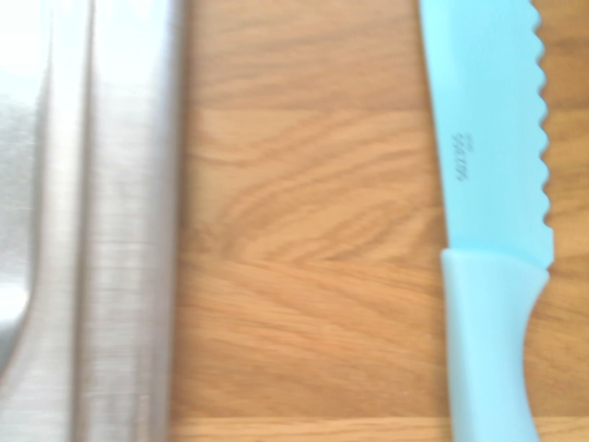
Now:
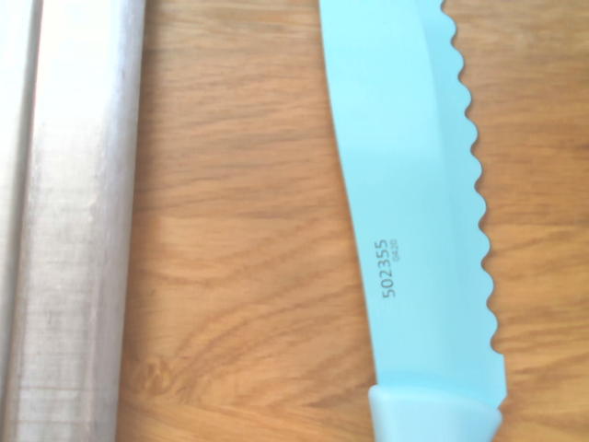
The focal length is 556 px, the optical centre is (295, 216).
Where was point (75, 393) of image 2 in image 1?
[142, 246]
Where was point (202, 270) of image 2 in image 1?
[236, 153]
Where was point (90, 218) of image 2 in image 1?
[146, 106]
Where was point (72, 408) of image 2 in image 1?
[140, 257]
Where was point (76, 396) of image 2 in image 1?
[144, 248]
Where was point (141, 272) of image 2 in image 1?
[185, 155]
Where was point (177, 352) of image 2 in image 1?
[218, 219]
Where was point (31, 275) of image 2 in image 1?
[101, 153]
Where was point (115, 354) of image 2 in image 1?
[171, 218]
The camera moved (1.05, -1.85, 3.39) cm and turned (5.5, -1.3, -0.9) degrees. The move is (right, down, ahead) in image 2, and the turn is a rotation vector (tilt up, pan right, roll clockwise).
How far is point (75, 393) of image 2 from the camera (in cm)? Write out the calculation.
Match in image 1: (142, 246)
Lens distortion: small
With the camera's turn undone = (142, 246) rotated by (-5.5, 1.3, 0.9) degrees = (153, 297)
Parallax in y = 297 − 393 = -96 px
Pixels from centre = 297 − 216 = 81 px
Depth = (focal length × move down − pixels from centre × move ahead) ÷ parallax = (556 × (-1.85) − 81 × 3.39) ÷ (-96) = (-1028.6 − 274.59) ÷ (-96) = -1303.19 ÷ (-96) = 13.6 cm
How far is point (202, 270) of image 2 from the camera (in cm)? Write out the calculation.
Match in image 1: (236, 153)
Lens distortion: small
With the camera's turn undone = (236, 153) rotated by (-5.5, 1.3, 0.9) degrees = (250, 206)
Parallax in y = 206 − 270 = -64 px
Pixels from centre = 206 − 216 = -10 px
Depth = (focal length × move down − pixels from centre × move ahead) ÷ parallax = (556 × (-1.85) − (-10) × 3.39) ÷ (-64) = (-1028.6 − (-33.9)) ÷ (-64) = -994.7 ÷ (-64) = 15.5 cm
